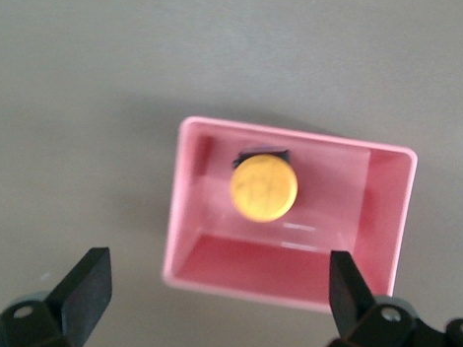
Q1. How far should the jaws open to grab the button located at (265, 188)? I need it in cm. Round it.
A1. 4 cm

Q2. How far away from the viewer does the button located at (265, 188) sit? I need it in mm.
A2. 224 mm

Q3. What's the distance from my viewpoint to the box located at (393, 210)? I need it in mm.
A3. 249 mm

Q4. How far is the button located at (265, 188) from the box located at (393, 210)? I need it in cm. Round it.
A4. 9 cm

